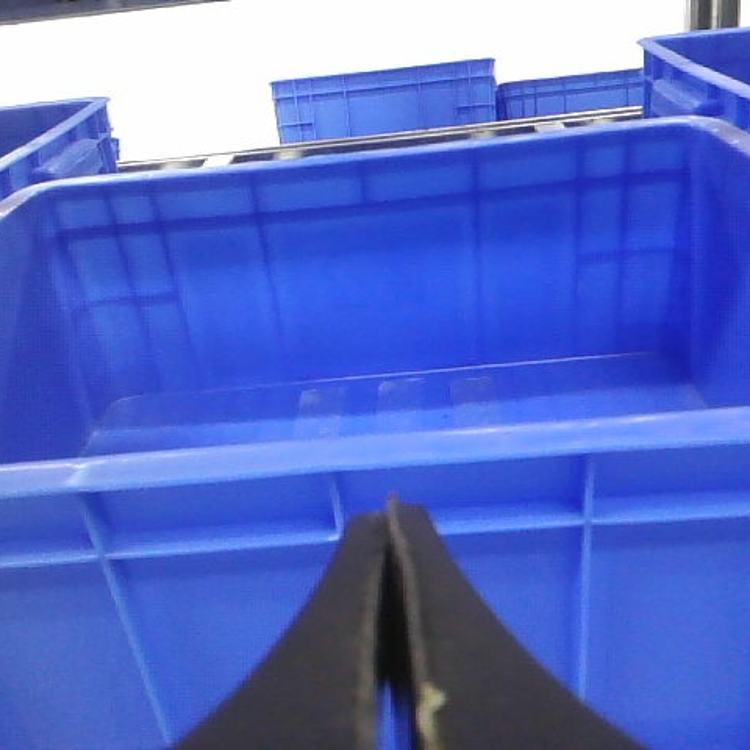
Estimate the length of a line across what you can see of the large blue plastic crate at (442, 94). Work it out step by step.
Actual span ≈ 39.3 cm
Edge pixels: (277, 112), (493, 89)
Span in the image = √((493 − 277)² + (112 − 89)²) = 217 px
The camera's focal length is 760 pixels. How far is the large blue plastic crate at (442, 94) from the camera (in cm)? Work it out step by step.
Distance from the camera = focal length × actual span / span in the image = 760 × 39.3 / 217 = 137.6 cm
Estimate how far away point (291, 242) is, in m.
0.489
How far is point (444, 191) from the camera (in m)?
0.473
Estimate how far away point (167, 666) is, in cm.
23.9
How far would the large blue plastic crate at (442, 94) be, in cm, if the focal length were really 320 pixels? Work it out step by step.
Distance from the camera = focal length × actual span / span in the image = 320 × 39.3 / 217 = 58.0 cm
